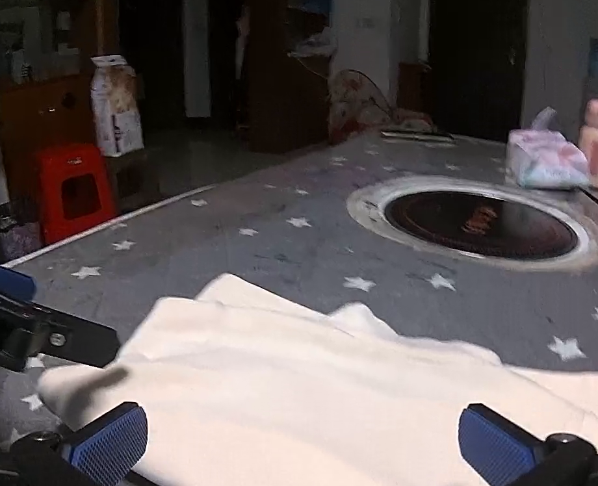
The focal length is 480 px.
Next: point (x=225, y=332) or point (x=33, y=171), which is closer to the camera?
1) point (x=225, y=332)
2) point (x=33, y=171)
1
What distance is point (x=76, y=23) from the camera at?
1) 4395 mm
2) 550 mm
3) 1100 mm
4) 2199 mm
4
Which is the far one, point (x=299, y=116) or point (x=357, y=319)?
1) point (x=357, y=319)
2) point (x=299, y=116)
2
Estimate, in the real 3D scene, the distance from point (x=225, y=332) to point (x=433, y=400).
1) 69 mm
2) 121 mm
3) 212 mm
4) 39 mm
2
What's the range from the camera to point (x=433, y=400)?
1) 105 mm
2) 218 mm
2
